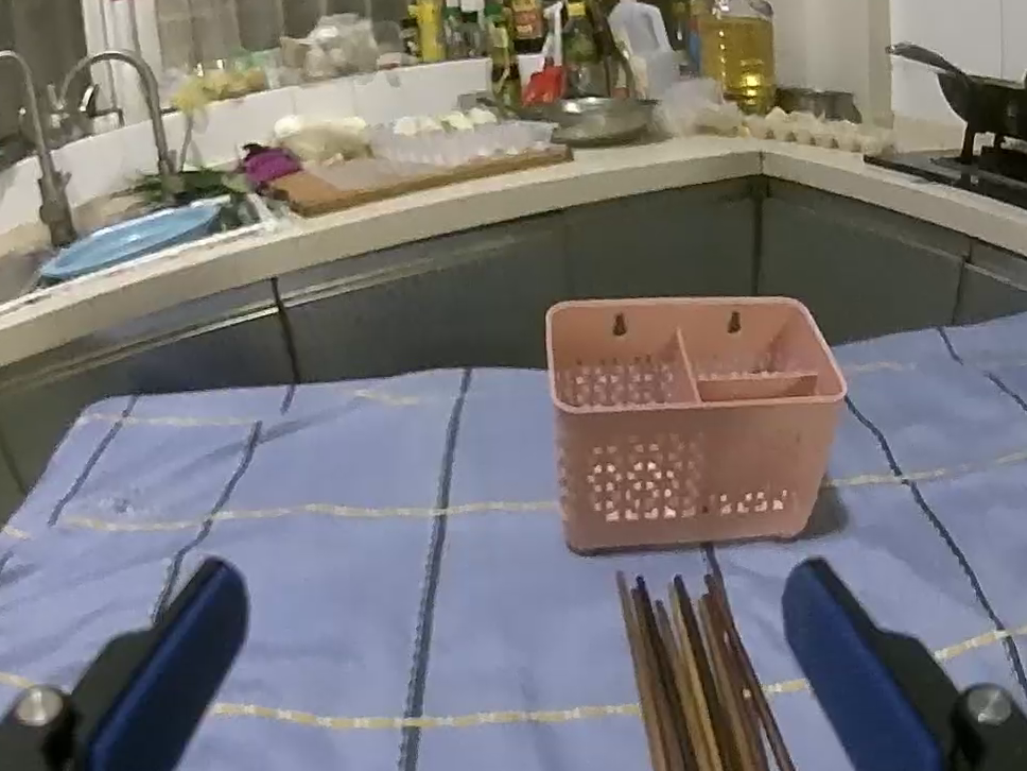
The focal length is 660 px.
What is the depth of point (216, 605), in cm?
9.9
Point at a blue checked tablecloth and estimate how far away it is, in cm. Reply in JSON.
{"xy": [313, 572], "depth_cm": 37.1}
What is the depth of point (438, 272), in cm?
76.9
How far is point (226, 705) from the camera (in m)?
0.288
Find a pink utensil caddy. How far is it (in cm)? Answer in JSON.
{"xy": [692, 456], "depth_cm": 34.1}
